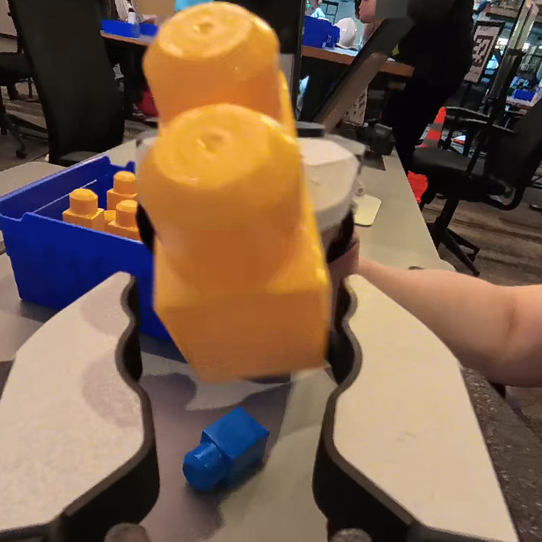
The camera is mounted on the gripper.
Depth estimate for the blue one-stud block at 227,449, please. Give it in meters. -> 0.275 meters or so.
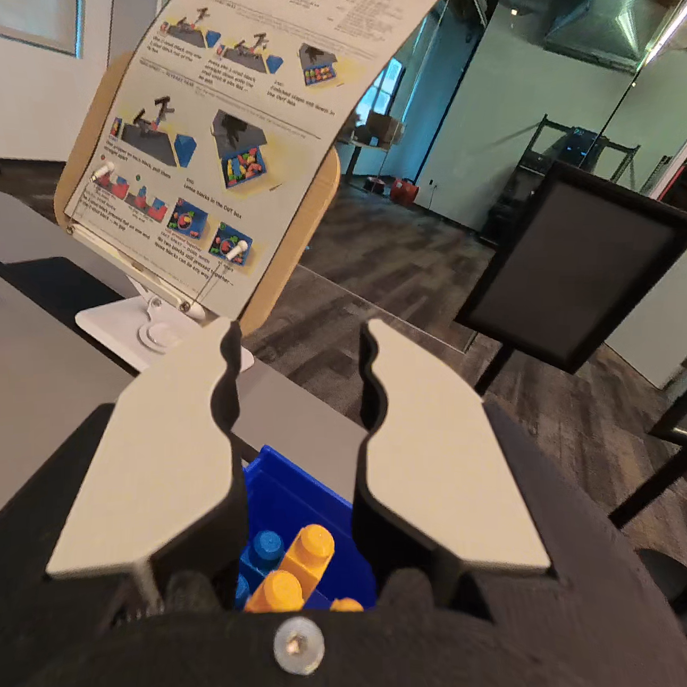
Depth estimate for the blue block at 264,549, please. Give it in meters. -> 0.340 meters or so.
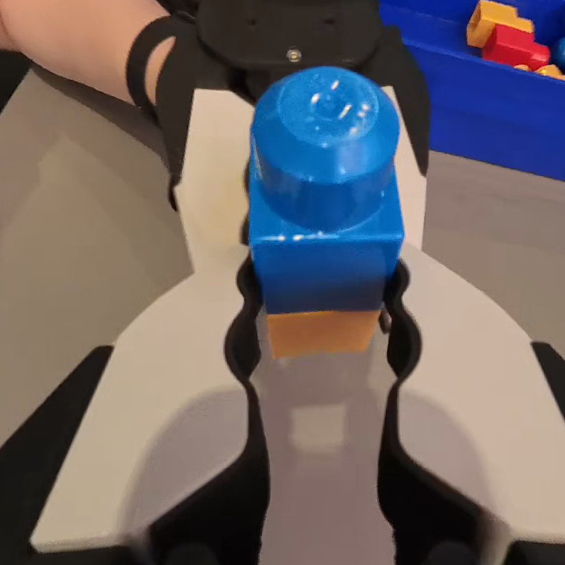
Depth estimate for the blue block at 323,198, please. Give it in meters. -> 0.092 meters or so.
